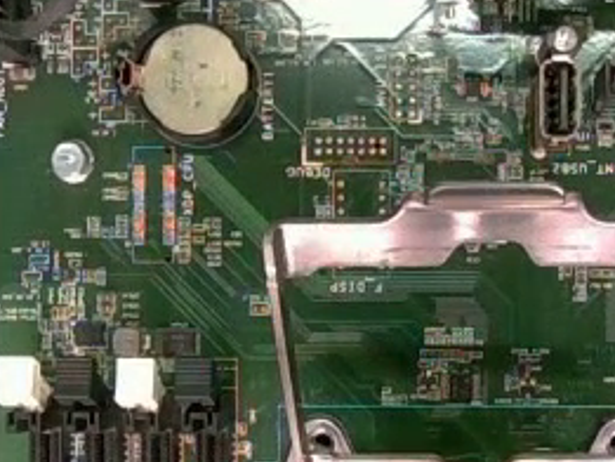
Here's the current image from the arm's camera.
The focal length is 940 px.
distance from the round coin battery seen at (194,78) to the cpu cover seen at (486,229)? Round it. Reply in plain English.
Estimated: 7 centimetres.

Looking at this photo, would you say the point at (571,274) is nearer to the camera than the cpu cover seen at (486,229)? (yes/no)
no

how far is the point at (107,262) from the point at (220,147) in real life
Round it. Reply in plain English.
I get 3 centimetres.

